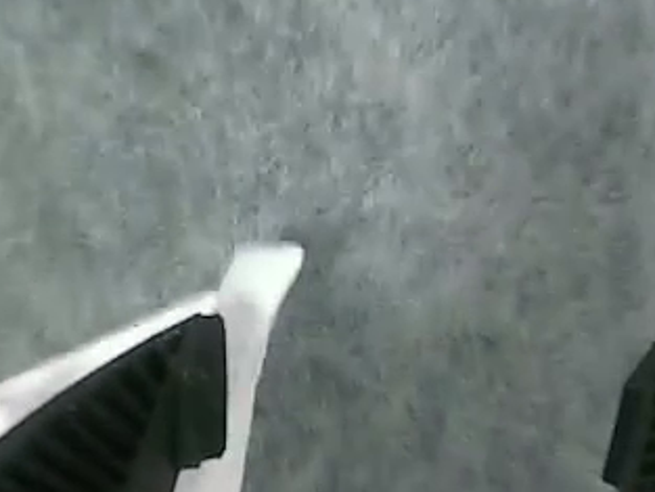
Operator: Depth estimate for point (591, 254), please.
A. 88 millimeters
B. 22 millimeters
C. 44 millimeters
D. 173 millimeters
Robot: D. 173 millimeters
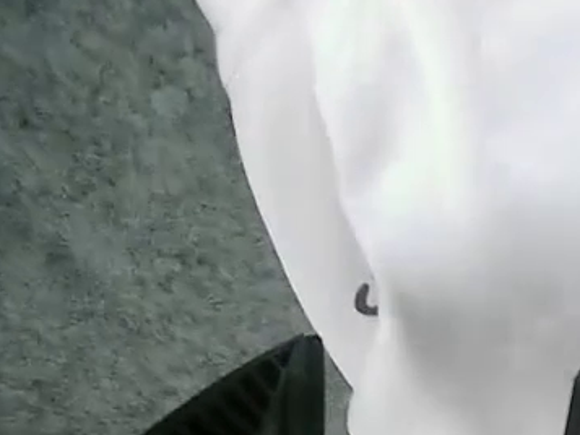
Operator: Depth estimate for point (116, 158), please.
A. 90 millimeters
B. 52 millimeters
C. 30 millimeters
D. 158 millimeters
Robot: D. 158 millimeters
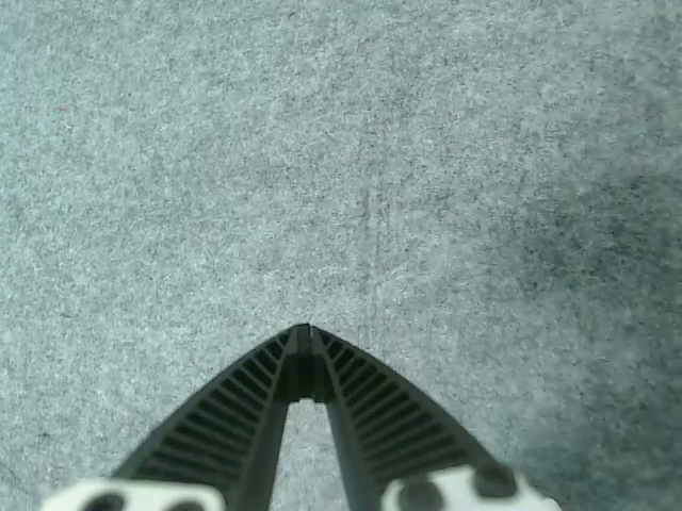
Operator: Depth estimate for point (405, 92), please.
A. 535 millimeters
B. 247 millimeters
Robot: B. 247 millimeters
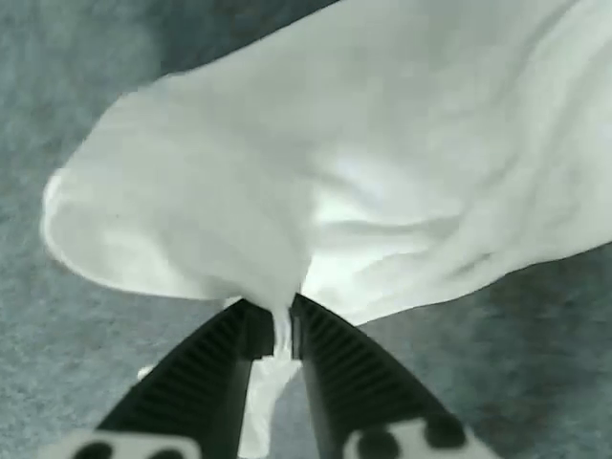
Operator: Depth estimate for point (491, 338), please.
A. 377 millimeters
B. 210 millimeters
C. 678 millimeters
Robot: B. 210 millimeters
